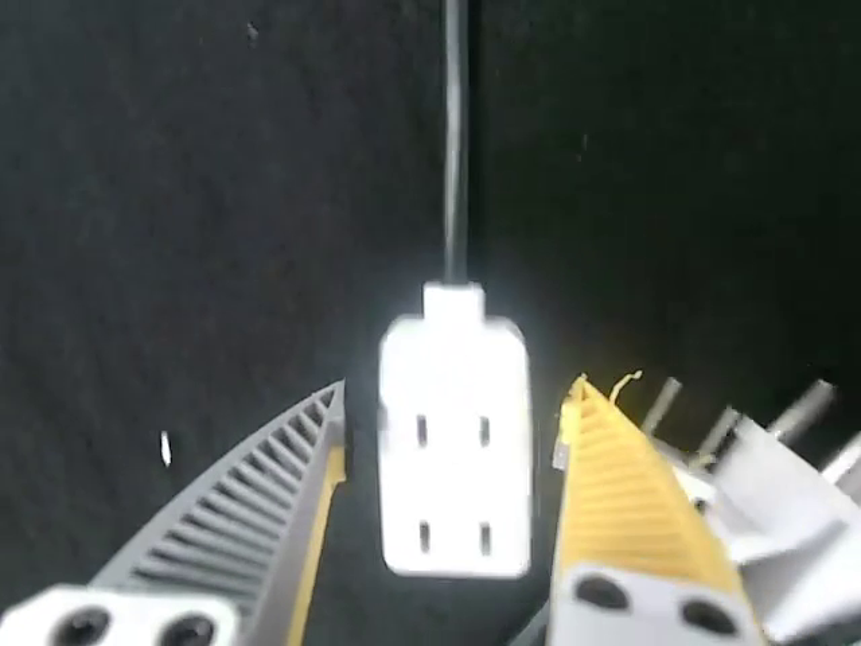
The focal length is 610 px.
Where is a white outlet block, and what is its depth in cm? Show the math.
Location: (455, 413)
Opposite edges: (378, 430), (530, 430)
Apparent size = 530 - 378 = 152 px
Actual size: about 2.9 cm
Depth = focal length * actual size / apparent size = 610 * 2.9 / 152 = 11.6 cm
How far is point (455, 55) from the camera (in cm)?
11.6
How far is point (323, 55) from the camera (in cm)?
12.0
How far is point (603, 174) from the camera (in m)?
0.118
